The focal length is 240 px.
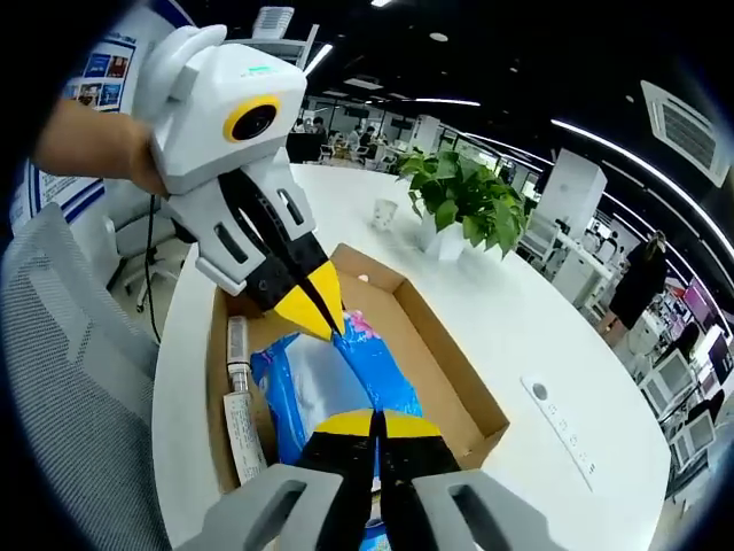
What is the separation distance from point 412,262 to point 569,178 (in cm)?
546.8

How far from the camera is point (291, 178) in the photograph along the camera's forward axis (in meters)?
0.135

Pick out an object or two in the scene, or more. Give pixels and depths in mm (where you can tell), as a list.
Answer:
- shoe box (447,362): 333 mm
- small cup (384,212): 700 mm
- grey mesh chair (69,379)
- potted plant (459,201): 515 mm
- blue pack (333,379): 136 mm

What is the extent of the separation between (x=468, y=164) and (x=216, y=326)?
0.554 metres

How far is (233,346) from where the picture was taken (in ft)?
0.852

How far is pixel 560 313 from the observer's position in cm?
63.8

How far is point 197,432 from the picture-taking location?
18.5 centimetres

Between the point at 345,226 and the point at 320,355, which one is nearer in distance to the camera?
the point at 320,355

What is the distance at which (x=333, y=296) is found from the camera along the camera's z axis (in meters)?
0.149

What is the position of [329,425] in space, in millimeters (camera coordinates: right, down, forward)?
(-19, 52, 86)

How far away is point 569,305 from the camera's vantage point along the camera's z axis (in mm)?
722

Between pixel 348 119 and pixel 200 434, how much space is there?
6.940 metres

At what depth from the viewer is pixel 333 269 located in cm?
14.9

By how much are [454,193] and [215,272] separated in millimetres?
535

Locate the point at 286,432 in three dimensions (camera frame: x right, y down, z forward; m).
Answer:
(-0.051, 0.077, 0.115)

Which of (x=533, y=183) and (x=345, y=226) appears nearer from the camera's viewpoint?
(x=345, y=226)

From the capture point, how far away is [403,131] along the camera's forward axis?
5614mm

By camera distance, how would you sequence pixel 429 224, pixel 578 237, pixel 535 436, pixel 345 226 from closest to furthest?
pixel 535 436, pixel 429 224, pixel 345 226, pixel 578 237
